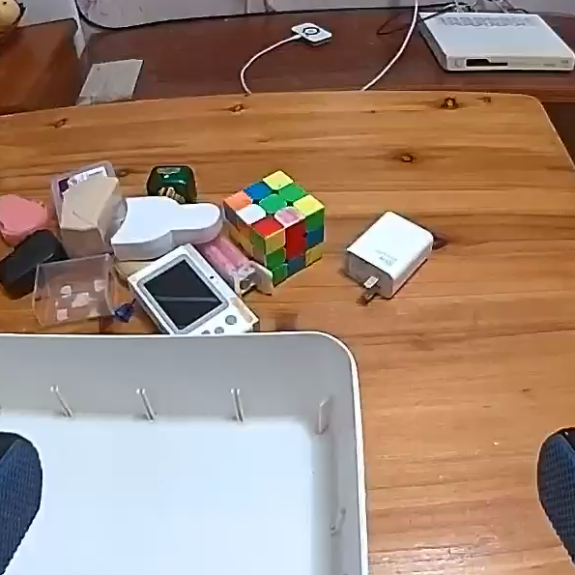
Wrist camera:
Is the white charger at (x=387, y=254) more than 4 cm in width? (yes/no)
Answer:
Yes.
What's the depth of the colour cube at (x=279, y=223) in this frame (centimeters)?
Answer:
41.8 cm.
